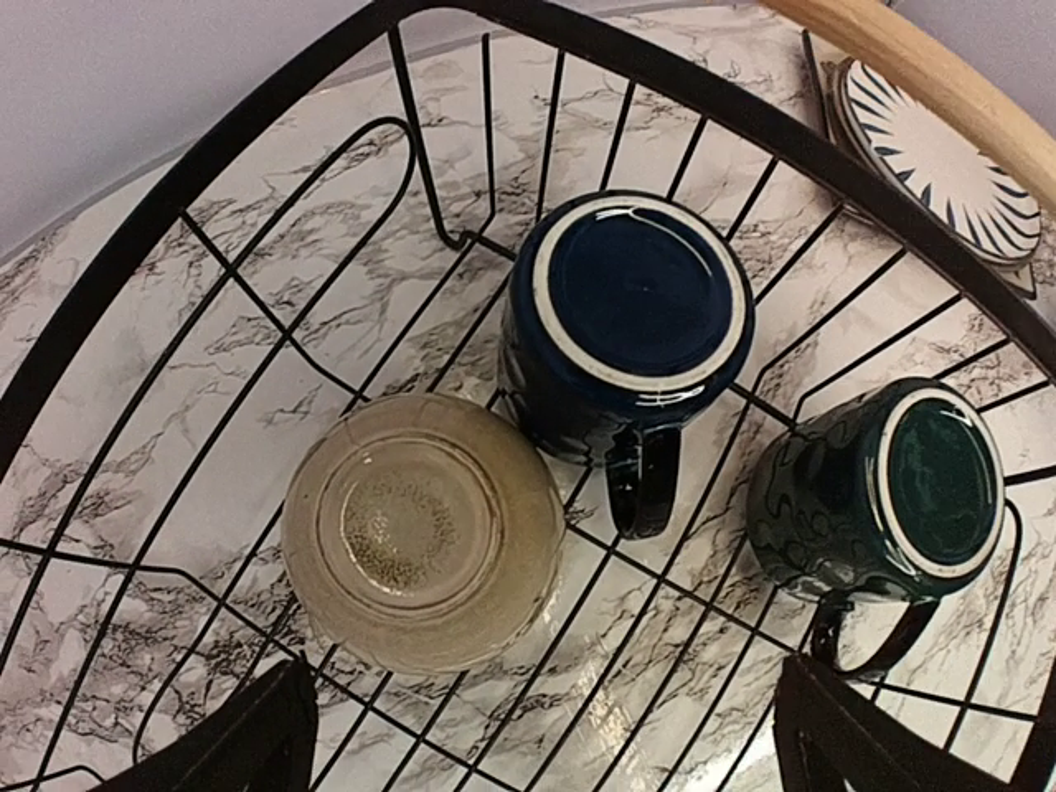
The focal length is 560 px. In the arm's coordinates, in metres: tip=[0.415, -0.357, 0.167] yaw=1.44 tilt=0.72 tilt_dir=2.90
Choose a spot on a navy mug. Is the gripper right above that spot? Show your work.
Navy mug: pixel (629, 322)
Spot straight below the gripper: (520, 636)
Error right in the image ≈ 0.033 m
Error up in the image ≈ 0.097 m
Image right, in the arm's axes = (cos(yaw), sin(yaw)) = (cos(1.44), sin(1.44)) = (0.130, 0.991)
Image up, in the arm's axes = (-sin(yaw), cos(yaw)) = (-0.991, 0.130)
Move = error right × image right + error up × image up = 0.033 × (0.130, 0.991) + 0.097 × (-0.991, 0.130) = (-0.092, 0.045) m
Target = tip + move = (0.415, -0.357) + (-0.092, 0.045) = (0.323, -0.312) m
Length of the move = √((-0.092)² + 0.045²) = 0.102 m
Lined up (within 0.02 m)? 0.102 ≥ 0.02, so no
